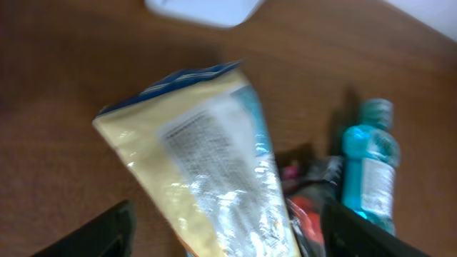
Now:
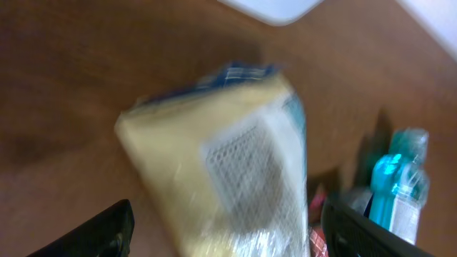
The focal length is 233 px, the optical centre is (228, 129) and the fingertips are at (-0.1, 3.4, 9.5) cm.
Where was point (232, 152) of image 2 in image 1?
[186, 135]
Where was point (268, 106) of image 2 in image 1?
[217, 97]
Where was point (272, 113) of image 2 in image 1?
[220, 102]
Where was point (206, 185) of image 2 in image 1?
[167, 160]
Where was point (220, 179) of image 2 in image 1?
[178, 156]
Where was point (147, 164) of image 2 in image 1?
[119, 148]
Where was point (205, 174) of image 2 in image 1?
[165, 152]
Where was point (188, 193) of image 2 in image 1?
[154, 168]
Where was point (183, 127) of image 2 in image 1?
[141, 119]
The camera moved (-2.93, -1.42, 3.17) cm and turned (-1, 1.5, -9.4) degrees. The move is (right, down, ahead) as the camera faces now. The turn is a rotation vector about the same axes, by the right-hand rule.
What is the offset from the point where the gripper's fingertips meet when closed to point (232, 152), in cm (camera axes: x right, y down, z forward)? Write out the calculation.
In image 1: (186, 135)
Lens distortion: small
With the camera's turn undone = (186, 135) rotated by (1, -1.5, 9.4) degrees = (180, 123)
Parallax in x = 180 - 232 = -52 px
Pixels from centre = 180 - 228 = -48 px
Depth = (focal length * move right - pixels from centre * move ahead) / parallax = (233 * (-2.93) - (-48) * 3.17) / (-52) = (-682.69 - (-152.16)) / (-52) = -530.53 / (-52) = 10.2 cm
Right of the camera = (x - centre x) * depth / focal length = (232 - 228) * 10.2 / 233 = 0.2 cm
Down from the camera = (y - centre y) * depth / focal length = (152 - 129) * 10.2 / 233 = 1.0 cm
Offset = (right, down, depth) - fingertips = (0.2, 1.0, 10.2) - (-0.1, 3.4, 9.5) = (0.3, -2.4, 0.7) cm
Between the fingers? no
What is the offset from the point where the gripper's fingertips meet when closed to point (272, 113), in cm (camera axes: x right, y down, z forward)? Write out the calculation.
In image 1: (220, 102)
Lens distortion: small
With the camera's turn undone = (220, 102) rotated by (1, -1.5, 9.4) degrees = (219, 96)
Parallax in x = 219 - 272 = -53 px
Pixels from centre = 219 - 228 = -9 px
Depth = (focal length * move right - pixels from centre * move ahead) / parallax = (233 * (-2.93) - (-9) * 3.17) / (-53) = (-682.69 - (-28.53)) / (-53) = -654.16 / (-53) = 12.3 cm
Right of the camera = (x - centre x) * depth / focal length = (272 - 228) * 12.3 / 233 = 2.3 cm
Down from the camera = (y - centre y) * depth / focal length = (113 - 129) * 12.3 / 233 = -0.8 cm
Offset = (right, down, depth) - fingertips = (2.3, -0.8, 12.3) - (-0.1, 3.4, 9.5) = (2.4, -4.2, 2.8) cm
Between the fingers? no
